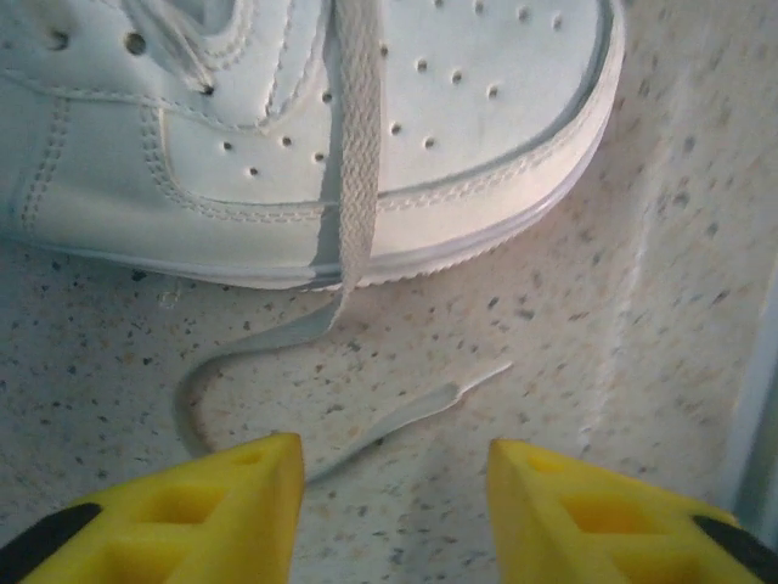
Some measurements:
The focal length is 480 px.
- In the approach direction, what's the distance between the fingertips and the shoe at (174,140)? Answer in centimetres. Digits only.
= 2.8
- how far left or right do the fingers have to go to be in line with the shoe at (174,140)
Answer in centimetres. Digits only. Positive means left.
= +4.4
